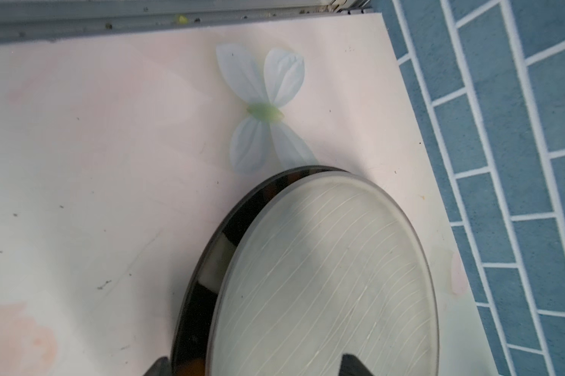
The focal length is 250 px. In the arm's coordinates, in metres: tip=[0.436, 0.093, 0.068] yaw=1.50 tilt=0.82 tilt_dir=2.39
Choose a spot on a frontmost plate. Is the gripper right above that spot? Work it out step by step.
Frontmost plate: at (326, 291)
Where the gripper would land: (221, 349)
Offset right in the picture ~ 0.080 m
Offset up in the picture ~ 0.017 m
Picture right, in the arm's axes = (cos(yaw), sin(yaw)) = (cos(1.50), sin(1.50)) = (0.071, 0.997)
Picture up, in the arm's axes = (-sin(yaw), cos(yaw)) = (-0.997, 0.071)
Move = offset right * picture right + offset up * picture up = 0.080 * (0.071, 0.997) + 0.017 * (-0.997, 0.071) = (-0.011, 0.081) m
New position = tip + move = (0.436, 0.093) + (-0.011, 0.081) = (0.425, 0.174) m
Length of the move = sqrt((-0.011)**2 + 0.081**2) = 0.082 m
Lined up (within 0.02 m)? 0.082 >= 0.02, so no
